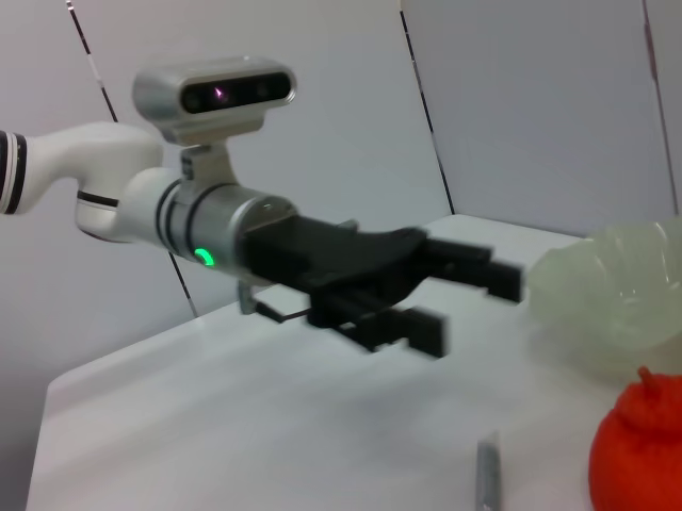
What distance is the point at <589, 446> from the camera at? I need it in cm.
Maybe 38.6 cm.

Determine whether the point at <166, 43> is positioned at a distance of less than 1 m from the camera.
yes

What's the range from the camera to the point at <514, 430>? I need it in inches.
Approximately 16.6 in.

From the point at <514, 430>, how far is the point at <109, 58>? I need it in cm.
About 63.0 cm, straight-line.

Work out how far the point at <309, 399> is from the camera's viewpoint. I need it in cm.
Estimated at 54.4 cm.

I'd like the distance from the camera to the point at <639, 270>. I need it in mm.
Estimated at 543 mm.

